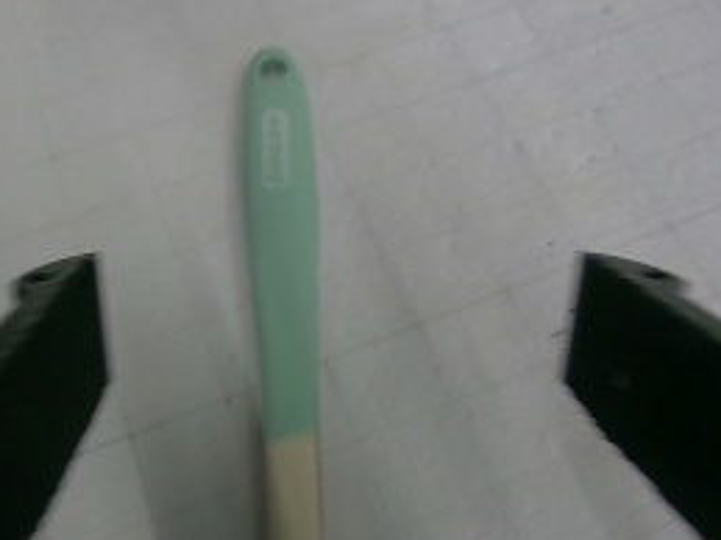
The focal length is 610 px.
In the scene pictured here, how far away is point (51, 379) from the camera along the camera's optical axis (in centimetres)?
7.7

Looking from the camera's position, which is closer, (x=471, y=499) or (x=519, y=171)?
(x=471, y=499)

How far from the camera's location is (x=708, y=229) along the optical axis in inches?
6.51

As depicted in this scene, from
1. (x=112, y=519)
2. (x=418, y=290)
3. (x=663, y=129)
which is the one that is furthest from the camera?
(x=663, y=129)

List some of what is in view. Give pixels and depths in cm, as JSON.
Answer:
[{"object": "handle", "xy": [282, 251], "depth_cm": 15.1}]

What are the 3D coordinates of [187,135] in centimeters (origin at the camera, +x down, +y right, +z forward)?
(-3.7, -4.7, 16.1)

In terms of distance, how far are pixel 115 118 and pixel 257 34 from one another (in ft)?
0.160

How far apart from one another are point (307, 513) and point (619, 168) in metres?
0.118

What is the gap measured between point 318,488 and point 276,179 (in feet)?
0.254

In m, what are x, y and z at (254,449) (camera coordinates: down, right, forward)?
(0.040, -0.024, 0.134)

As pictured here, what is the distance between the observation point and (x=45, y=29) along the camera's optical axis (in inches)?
6.66

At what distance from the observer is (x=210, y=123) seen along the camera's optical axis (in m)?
0.163

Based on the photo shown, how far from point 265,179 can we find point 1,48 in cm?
9.2

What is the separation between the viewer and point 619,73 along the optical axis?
0.594 feet

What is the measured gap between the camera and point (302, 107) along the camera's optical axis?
167 millimetres

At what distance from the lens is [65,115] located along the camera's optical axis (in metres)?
0.159

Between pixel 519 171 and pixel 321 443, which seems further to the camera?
pixel 519 171

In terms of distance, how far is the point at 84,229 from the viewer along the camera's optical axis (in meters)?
0.148
